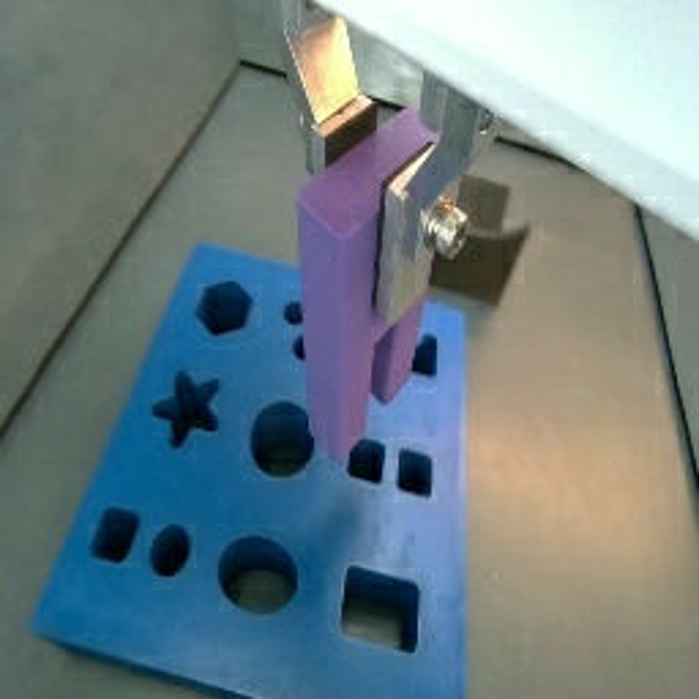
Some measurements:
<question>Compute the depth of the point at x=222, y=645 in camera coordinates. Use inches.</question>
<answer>9in</answer>
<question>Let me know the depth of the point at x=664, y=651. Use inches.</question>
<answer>11in</answer>
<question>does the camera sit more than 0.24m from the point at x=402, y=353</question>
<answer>no</answer>
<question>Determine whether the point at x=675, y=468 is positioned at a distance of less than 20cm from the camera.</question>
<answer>no</answer>
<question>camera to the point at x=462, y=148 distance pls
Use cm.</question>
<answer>10cm</answer>
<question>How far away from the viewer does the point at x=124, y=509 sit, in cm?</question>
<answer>25cm</answer>
